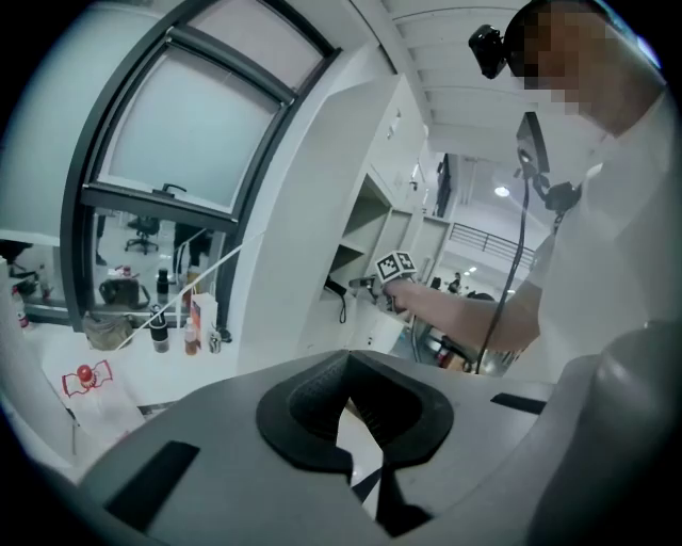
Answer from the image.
Q: How far does the camera sit from point column 463, row 207 (centimeters)? Roughly is fine.
A: 535
Q: Does point column 234, row 303 sit beyond the 37 centimetres mark from the camera?
A: yes
Q: distance from camera to point column 466, row 203 (centimeters)? Roughly is fine.
A: 529
Q: In this image, which is closer: point column 480, row 221 or point column 406, row 292?
A: point column 406, row 292
Q: Not the pixel distance, the real one: how far is point column 234, row 303 from point column 204, row 212 (centimeters)? Roughly is fine.
A: 53
Q: Please estimate how far point column 480, row 221 lies from point column 466, row 203. Measure in centimeters. Roughly is fine.
A: 94
Q: camera to point column 204, row 212 distance pls
Measure in centimeters. Roughly is fine.
A: 65
